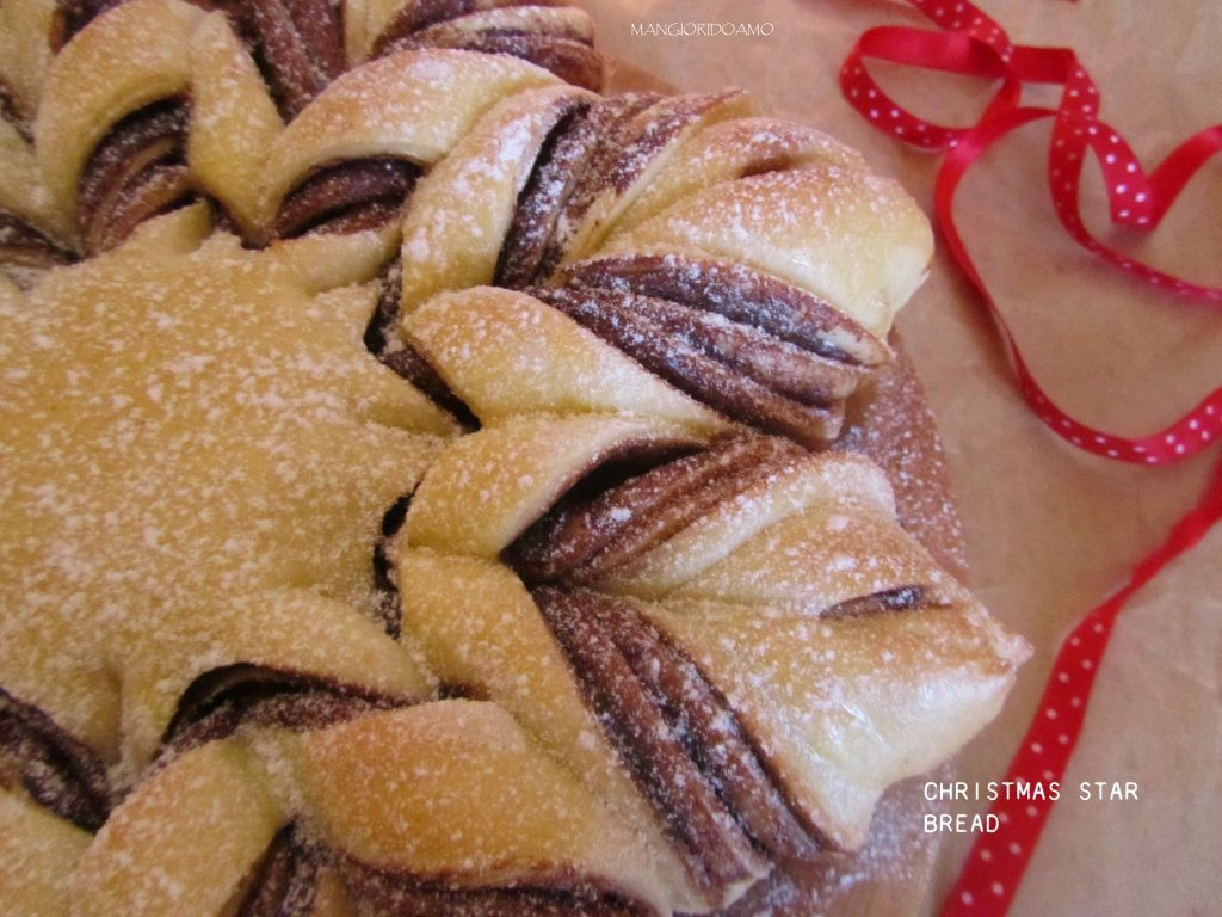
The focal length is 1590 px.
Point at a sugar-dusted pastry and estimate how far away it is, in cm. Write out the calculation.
Pixel: (701, 625)
Endpoints: (412, 508), (969, 732)
Apparent span = √((969 - 412)² + (732 - 508)²) = 600 px
True span ≈ 10.0 cm
Distance = focal length × true span / apparent span = 1590 × 10.0 / 600 = 26.5 cm
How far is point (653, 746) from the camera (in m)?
0.25
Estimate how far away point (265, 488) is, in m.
0.28
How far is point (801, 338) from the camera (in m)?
0.29
